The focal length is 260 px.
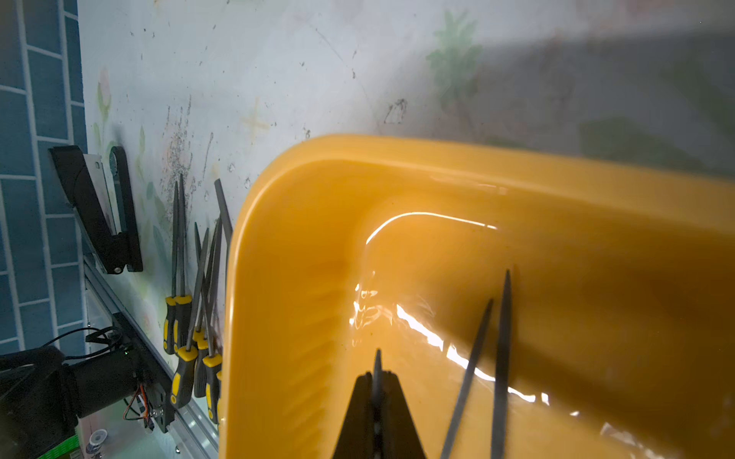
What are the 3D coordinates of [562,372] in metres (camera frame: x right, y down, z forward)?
(0.070, 0.046, 0.095)

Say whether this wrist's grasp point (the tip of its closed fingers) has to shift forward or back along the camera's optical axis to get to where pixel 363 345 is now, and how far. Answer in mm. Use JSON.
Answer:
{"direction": "forward", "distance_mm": 49}

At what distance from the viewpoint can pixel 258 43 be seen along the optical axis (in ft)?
0.569

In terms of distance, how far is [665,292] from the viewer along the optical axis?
7.8cm

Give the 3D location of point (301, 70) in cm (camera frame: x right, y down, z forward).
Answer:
(-4.1, -9.4, 15.5)

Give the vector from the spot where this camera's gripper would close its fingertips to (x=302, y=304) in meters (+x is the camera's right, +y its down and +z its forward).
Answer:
(-0.034, -0.020, 0.032)

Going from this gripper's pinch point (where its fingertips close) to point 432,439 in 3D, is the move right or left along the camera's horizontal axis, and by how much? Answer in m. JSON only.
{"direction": "right", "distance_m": 0.029}

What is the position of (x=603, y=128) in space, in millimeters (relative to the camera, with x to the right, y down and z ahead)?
(78, -34, 86)

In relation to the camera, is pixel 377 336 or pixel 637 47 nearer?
pixel 637 47

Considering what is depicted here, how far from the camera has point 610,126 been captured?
8.5 cm

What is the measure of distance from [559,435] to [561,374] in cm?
2.3

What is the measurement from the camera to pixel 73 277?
0.510m

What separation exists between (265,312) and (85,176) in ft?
1.188

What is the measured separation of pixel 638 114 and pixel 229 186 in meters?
0.237

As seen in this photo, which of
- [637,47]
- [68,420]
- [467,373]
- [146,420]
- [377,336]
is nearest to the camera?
[637,47]

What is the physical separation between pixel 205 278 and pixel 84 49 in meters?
0.412

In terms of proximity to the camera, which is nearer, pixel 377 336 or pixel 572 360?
pixel 572 360

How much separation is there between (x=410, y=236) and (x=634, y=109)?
85 millimetres

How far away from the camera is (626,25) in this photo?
81 millimetres

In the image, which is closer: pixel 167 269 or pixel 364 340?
pixel 364 340

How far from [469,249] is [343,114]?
9.4 centimetres

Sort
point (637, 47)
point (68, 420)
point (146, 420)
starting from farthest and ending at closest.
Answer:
point (146, 420)
point (68, 420)
point (637, 47)

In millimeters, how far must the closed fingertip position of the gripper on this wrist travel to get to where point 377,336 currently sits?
43

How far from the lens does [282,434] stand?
138 mm

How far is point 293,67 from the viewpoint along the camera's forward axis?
159 mm

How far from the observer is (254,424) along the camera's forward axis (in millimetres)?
121

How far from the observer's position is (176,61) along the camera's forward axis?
0.772 ft
